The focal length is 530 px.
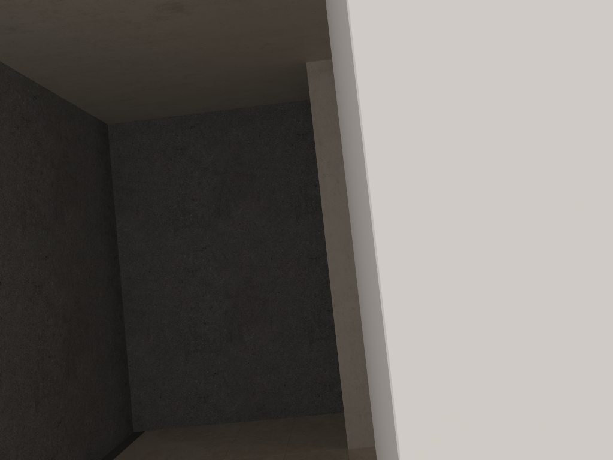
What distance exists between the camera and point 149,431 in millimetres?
4189

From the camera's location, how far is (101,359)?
12.5 feet

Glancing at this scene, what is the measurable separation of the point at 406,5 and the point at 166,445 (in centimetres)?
391

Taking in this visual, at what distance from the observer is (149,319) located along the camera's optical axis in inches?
168

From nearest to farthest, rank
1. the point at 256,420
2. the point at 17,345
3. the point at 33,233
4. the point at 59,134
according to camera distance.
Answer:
the point at 17,345 < the point at 33,233 < the point at 59,134 < the point at 256,420

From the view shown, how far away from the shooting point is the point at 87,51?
298cm

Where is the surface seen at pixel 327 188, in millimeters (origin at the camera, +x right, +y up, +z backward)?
(134, 266, -3440)

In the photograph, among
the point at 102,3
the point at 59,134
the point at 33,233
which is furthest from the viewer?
the point at 59,134

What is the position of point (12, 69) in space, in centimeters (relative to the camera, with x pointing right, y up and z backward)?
(-172, 94, -311)

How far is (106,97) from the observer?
3.76 m

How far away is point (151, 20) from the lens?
107 inches

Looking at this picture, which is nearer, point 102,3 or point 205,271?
point 102,3

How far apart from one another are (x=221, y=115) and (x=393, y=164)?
4059 mm

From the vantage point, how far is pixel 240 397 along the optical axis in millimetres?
4192

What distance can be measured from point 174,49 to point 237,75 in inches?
23.4

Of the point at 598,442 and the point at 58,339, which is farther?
the point at 58,339

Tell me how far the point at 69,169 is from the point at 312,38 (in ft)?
6.19

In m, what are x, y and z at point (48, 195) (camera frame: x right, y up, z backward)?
(-1.63, 0.22, -3.34)

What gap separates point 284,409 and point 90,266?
5.99 feet

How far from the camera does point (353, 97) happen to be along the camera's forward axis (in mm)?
498

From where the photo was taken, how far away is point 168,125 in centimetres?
435

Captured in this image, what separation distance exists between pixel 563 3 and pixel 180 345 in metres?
4.15

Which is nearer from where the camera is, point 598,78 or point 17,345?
point 598,78
